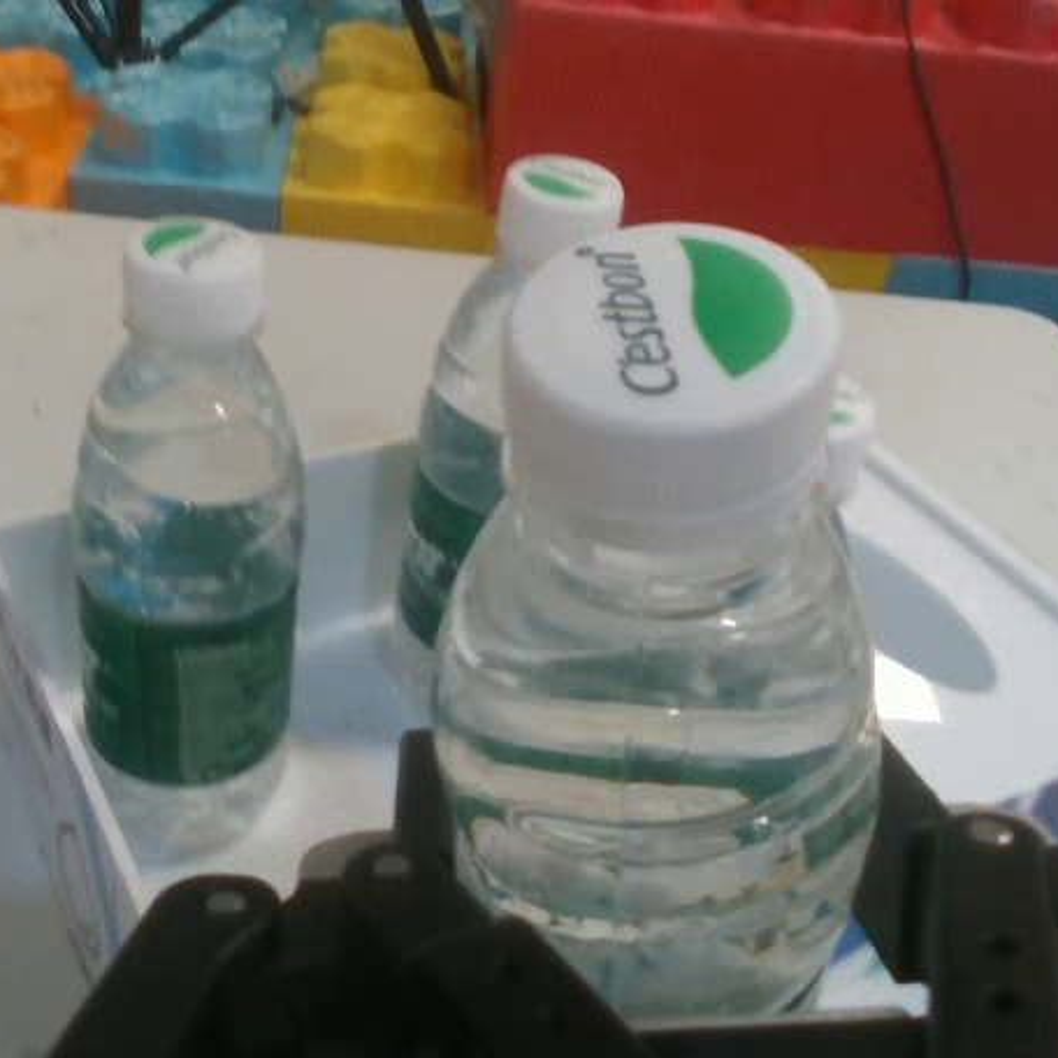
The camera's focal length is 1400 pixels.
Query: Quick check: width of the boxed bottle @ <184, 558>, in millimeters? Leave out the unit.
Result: 58
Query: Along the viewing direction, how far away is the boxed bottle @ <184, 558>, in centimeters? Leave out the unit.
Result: 34.5
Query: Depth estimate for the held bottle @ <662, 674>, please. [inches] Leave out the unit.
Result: 5.7
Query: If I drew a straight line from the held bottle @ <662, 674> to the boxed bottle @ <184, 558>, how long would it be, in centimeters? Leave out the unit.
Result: 21.6
